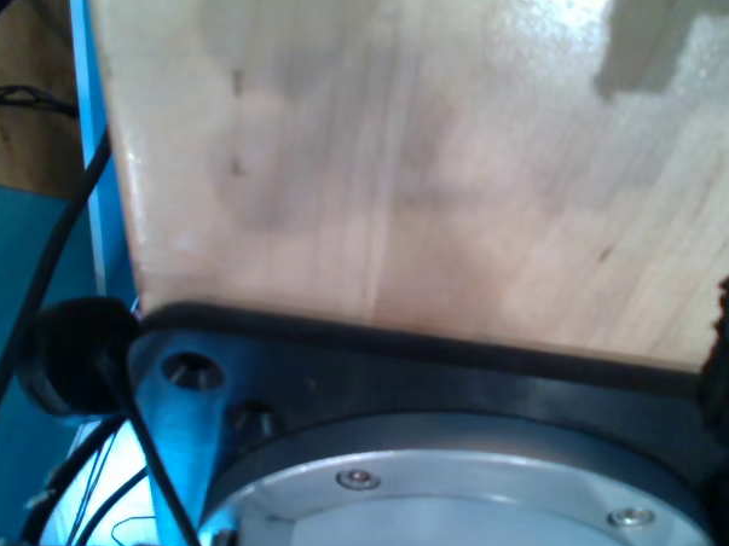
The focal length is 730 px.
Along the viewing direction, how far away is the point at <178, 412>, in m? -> 0.151 m
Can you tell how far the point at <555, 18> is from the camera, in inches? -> 3.7 in
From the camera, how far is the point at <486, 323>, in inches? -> 5.2 in
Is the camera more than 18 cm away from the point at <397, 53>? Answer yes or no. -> No
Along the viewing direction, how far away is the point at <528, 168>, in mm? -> 109 mm
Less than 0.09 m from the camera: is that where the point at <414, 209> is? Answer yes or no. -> No
